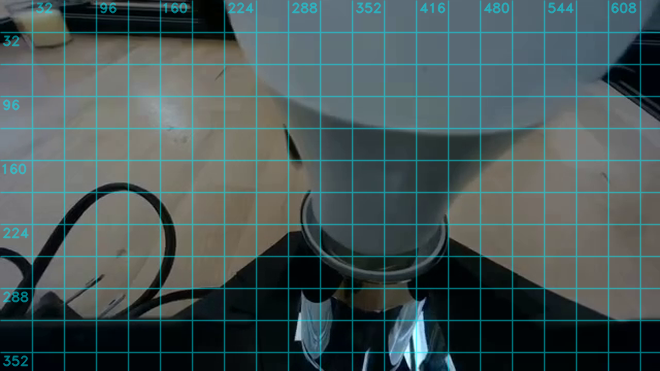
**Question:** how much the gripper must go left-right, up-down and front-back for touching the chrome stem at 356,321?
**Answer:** Left: 0.3 cm, then down: 1.5 cm, then back: 1.8 cm.

